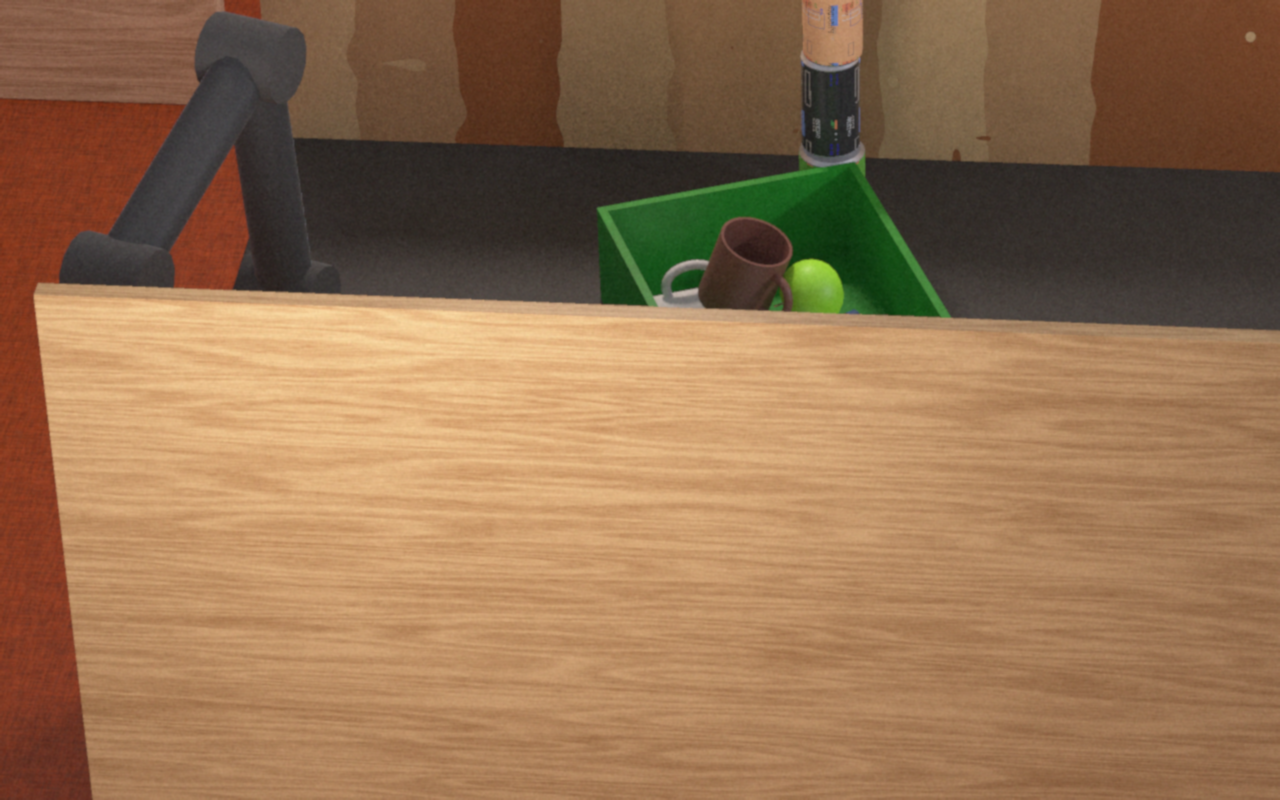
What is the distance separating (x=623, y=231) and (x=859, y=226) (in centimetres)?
26.7

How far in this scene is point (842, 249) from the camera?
5689 millimetres

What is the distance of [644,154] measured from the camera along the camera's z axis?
5886 mm

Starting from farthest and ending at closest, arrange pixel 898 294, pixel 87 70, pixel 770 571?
1. pixel 87 70
2. pixel 898 294
3. pixel 770 571

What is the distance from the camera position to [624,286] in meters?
5.512

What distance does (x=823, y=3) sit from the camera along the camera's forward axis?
5538 mm

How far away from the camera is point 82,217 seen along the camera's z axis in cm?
716.2

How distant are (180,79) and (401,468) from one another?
265.3 cm

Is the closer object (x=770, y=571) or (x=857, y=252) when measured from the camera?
(x=770, y=571)

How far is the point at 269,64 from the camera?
5058 mm

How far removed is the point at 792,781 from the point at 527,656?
0.295 m

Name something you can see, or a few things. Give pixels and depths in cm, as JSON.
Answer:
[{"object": "mug", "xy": [747, 267], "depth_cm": 539.6}]

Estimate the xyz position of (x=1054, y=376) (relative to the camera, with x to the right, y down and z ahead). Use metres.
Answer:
(0.384, -0.022, 4.669)

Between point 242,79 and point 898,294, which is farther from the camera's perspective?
point 898,294

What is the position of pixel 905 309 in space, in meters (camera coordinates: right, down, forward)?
(0.290, -0.099, 5.512)

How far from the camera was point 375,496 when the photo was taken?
15.867 feet

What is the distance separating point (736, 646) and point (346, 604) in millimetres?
383

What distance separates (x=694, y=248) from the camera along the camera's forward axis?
5630mm
